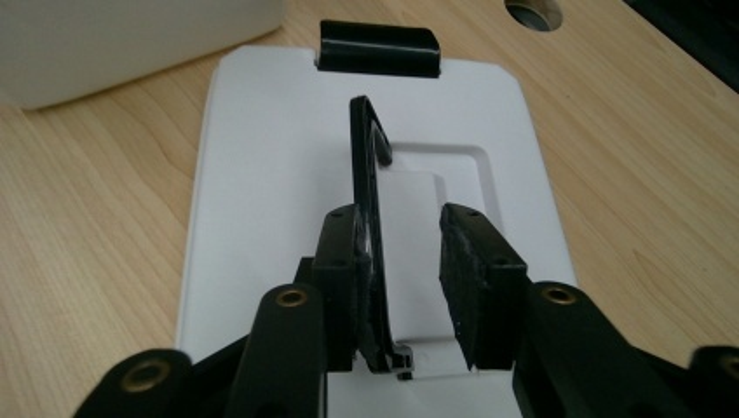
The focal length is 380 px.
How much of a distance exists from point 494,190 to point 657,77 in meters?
0.21

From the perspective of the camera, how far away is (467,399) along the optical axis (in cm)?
14.9

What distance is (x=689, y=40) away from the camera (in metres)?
1.38

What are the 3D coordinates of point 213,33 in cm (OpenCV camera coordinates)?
(-8.8, -9.9, 21.3)

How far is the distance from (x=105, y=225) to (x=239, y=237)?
0.07 metres

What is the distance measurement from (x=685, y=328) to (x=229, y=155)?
26.0 cm

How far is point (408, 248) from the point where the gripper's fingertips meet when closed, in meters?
0.06

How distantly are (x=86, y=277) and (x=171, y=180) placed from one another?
0.06 metres

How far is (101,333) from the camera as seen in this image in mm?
161

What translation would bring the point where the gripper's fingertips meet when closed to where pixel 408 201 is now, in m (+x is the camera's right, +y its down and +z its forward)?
(0.010, -0.010, 0.069)

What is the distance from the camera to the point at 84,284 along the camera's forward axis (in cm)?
16.8

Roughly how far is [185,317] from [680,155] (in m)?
0.32

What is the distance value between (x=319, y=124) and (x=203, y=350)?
0.11 metres

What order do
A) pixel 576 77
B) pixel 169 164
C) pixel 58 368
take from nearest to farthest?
pixel 58 368
pixel 169 164
pixel 576 77

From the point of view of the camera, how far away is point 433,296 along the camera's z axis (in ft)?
0.54

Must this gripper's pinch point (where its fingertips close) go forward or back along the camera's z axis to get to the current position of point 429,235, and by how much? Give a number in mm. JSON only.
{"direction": "forward", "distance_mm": 63}

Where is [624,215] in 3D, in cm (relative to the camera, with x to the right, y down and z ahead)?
(15.8, 0.4, 23.3)

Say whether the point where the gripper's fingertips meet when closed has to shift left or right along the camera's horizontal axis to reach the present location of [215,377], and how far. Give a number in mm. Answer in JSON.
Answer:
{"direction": "left", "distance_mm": 35}

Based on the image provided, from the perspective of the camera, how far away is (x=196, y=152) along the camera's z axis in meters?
0.20

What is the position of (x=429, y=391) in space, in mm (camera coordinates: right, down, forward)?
(24, 72, 148)

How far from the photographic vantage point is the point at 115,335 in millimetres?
162

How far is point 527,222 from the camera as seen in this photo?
0.611 ft

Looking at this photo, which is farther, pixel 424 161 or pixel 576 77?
pixel 576 77

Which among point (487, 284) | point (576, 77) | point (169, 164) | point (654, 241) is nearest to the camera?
point (487, 284)

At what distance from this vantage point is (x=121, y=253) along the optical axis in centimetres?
17.5

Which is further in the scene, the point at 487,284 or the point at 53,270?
the point at 53,270
